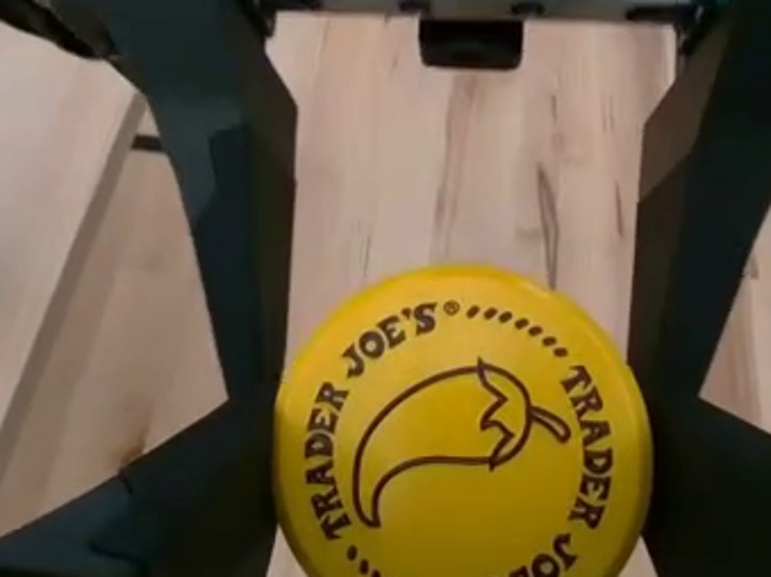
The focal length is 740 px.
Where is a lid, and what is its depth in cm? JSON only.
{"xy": [462, 444], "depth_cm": 9.0}
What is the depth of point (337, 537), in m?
0.09
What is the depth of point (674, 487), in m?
0.09
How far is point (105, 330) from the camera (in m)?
0.41
